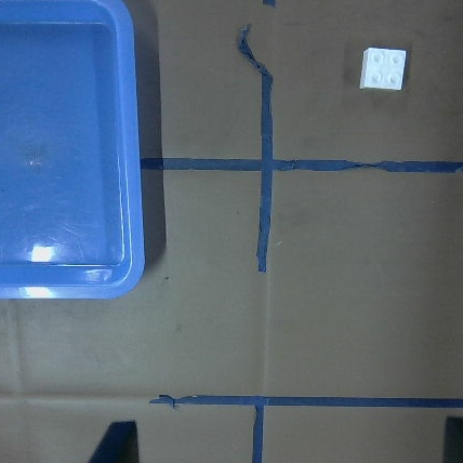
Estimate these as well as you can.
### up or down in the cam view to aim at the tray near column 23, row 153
up

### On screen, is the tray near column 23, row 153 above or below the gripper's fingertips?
above

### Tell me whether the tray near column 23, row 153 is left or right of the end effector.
left

